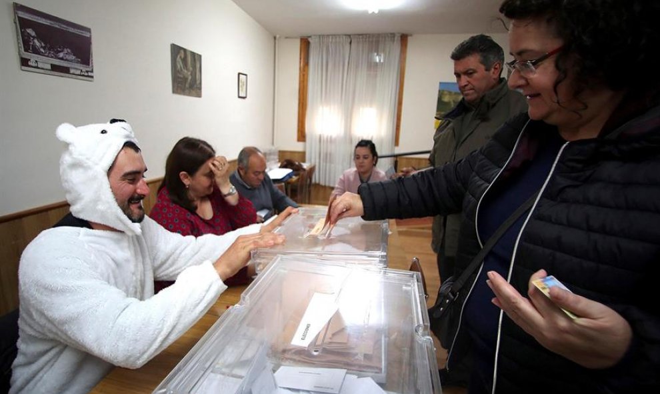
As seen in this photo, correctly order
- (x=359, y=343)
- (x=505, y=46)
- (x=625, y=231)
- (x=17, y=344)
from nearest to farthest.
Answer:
1. (x=625, y=231)
2. (x=359, y=343)
3. (x=17, y=344)
4. (x=505, y=46)

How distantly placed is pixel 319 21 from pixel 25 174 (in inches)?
148

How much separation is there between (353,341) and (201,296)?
43 centimetres

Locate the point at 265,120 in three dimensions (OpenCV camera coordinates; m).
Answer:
(-1.03, -1.22, 5.13)

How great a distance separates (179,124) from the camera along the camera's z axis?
295cm

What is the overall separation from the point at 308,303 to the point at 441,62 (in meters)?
4.96

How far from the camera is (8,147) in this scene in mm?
1576

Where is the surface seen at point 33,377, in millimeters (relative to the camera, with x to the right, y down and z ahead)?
(-815, 497, 890)

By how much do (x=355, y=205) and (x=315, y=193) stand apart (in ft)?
14.8

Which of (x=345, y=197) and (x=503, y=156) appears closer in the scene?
(x=503, y=156)

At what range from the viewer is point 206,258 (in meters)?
1.39

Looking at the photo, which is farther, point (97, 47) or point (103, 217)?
point (97, 47)

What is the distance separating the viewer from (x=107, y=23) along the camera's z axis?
2061 mm

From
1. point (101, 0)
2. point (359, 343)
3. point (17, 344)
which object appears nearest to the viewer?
point (359, 343)

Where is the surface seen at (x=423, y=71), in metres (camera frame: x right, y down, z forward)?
(1.43, -1.93, 4.99)

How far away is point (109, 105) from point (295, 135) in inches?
141

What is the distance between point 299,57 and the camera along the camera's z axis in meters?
5.26

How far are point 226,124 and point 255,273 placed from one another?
2.97m

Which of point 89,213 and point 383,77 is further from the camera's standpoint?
point 383,77

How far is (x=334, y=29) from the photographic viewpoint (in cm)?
470

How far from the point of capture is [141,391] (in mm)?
777

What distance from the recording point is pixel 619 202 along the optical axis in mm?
578

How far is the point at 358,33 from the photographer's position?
488cm
